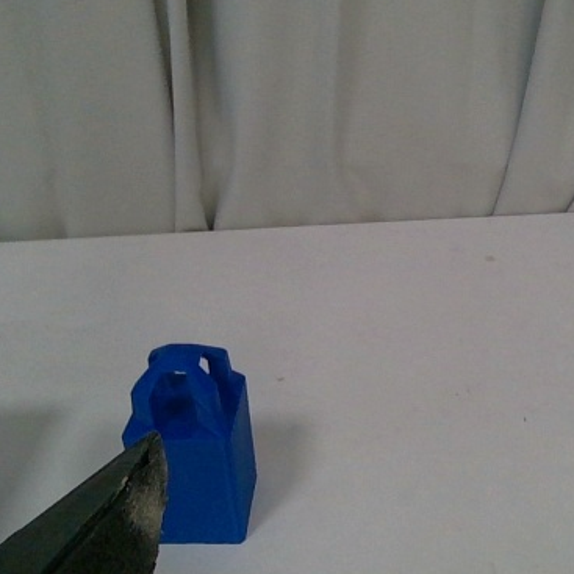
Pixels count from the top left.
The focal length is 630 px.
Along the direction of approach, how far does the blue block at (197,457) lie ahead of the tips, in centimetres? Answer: roughly 12.6cm
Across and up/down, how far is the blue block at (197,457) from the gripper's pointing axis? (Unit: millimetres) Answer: left 80mm and down 123mm
